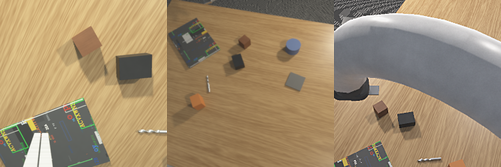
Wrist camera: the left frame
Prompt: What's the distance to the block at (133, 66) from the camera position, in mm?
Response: Around 291 millimeters

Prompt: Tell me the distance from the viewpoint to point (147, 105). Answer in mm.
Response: Around 336 millimeters

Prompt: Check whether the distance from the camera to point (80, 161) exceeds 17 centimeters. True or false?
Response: True

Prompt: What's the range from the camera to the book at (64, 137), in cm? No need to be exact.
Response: Around 34 centimeters

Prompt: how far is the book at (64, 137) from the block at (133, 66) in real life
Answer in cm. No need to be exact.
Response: Around 17 centimeters

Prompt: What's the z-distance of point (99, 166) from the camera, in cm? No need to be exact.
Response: Around 37 centimeters

